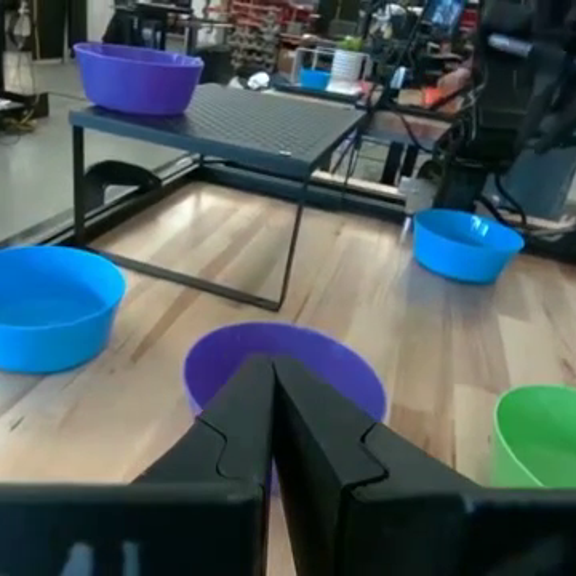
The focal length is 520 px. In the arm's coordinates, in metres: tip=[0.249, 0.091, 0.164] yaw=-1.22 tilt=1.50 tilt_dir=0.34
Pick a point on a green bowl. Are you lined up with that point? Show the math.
Green bowl: at (573, 440)
Going straight down, the gripper lands: below the picture
Gap right in the picture ~ 0.218 m
Gap up in the picture ~ 0.165 m
Picture right, in the arm's axes = (cos(yaw), sin(yaw)) = (cos(-1.22), sin(-1.22)) = (0.344, -0.939)
Picture up, in the arm's axes = (-sin(yaw), cos(yaw)) = (0.939, 0.344)
Move = gap right * picture right + gap up * picture up = 0.218 * (0.344, -0.939) + 0.165 * (0.939, 0.344) = (0.230, -0.148) m
Goal = tip + move = (0.249, 0.091) + (0.230, -0.148) = (0.479, -0.057) m
Distance to move = sqrt(0.230**2 + (-0.148)**2) = 0.274 m
Lined up (within 0.02 m)? 0.274 >= 0.02, so no
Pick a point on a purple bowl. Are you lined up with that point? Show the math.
Purple bowl: at (140, 80)
Going straight down, the gripper lands: below the picture
Gap right in the picture ~ -0.092 m
Gap up in the picture ~ 0.375 m
Picture right, in the arm's axes = (cos(yaw), sin(yaw)) = (cos(-1.22), sin(-1.22)) = (0.344, -0.939)
Picture up, in the arm's axes = (-sin(yaw), cos(yaw)) = (0.939, 0.344)
Move = gap right * picture right + gap up * picture up = -0.092 * (0.344, -0.939) + 0.375 * (0.939, 0.344) = (0.320, 0.215) m
Goal = tip + move = (0.249, 0.091) + (0.320, 0.215) = (0.569, 0.306) m
Distance to move = sqrt(0.320**2 + 0.215**2) = 0.386 m
Lined up (within 0.02 m)? 0.386 >= 0.02, so no
